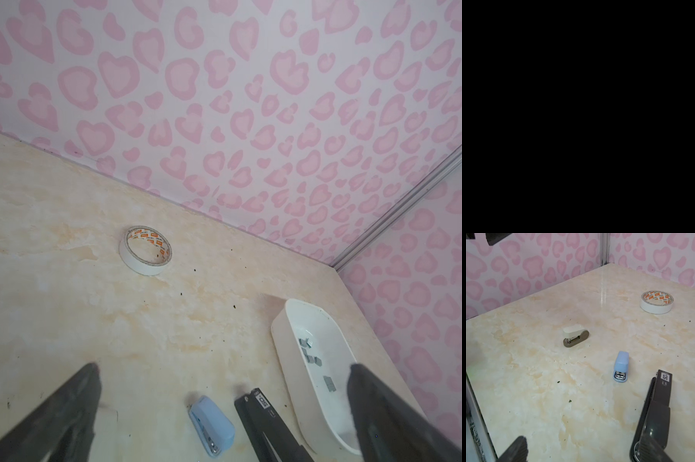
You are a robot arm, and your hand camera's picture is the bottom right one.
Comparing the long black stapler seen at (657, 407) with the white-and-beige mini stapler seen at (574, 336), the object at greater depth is the white-and-beige mini stapler.
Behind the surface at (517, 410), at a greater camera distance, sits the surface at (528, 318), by 20.6 centimeters.
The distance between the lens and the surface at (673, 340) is 38.4 centimeters.
